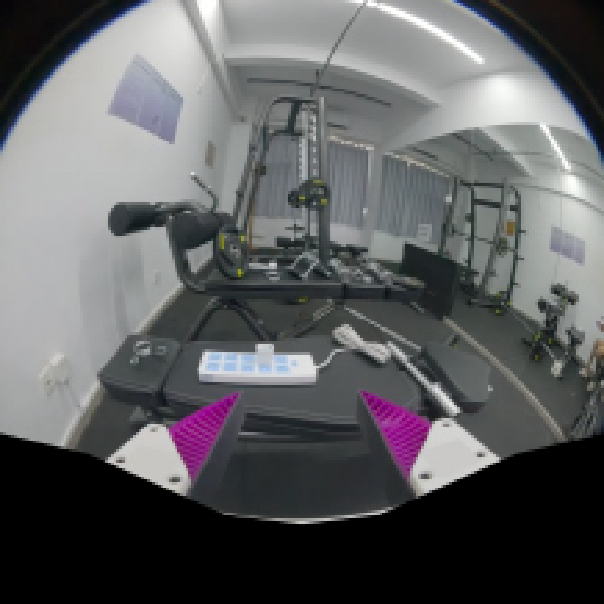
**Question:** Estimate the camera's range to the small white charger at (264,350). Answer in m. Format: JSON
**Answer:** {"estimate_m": 0.59}

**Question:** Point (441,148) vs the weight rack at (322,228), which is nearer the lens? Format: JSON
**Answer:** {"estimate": "weight rack at (322,228)"}

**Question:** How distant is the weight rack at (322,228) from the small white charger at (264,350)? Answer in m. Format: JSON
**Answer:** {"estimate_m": 2.04}

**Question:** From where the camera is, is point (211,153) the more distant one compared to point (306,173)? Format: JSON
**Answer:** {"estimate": false}

